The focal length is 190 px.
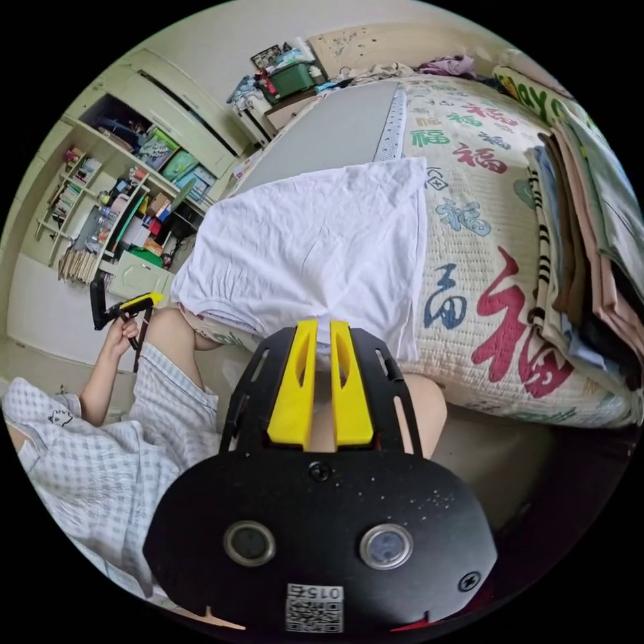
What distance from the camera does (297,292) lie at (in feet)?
1.050

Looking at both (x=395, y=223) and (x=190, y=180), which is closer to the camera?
(x=395, y=223)

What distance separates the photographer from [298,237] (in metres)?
0.343

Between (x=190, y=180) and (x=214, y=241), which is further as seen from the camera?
(x=190, y=180)

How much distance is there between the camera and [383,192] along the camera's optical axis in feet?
1.046

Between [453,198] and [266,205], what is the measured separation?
16.57 inches

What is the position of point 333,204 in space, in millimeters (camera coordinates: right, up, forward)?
(19, 259, 344)

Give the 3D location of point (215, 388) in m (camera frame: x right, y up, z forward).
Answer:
(-0.799, -0.428, 1.206)

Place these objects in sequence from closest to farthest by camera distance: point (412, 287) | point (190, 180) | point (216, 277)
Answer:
point (412, 287) < point (216, 277) < point (190, 180)

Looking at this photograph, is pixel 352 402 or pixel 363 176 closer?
pixel 352 402

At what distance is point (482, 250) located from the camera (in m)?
0.222

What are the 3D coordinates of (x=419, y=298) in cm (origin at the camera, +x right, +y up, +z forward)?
(13.9, 4.5, 25.5)

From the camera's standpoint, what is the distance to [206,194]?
1.938 m

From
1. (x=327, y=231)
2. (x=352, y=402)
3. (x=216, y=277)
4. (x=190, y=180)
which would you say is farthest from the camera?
(x=190, y=180)

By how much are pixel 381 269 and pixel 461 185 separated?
0.278 metres

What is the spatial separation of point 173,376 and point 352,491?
0.633 m

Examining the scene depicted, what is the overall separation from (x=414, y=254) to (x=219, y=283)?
413 millimetres

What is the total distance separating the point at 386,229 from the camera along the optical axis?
0.302m

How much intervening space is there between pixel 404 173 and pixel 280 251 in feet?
1.090

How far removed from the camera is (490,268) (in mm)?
213

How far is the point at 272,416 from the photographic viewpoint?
0.214 feet

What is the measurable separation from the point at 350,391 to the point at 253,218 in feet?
1.606

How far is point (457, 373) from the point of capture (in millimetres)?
242
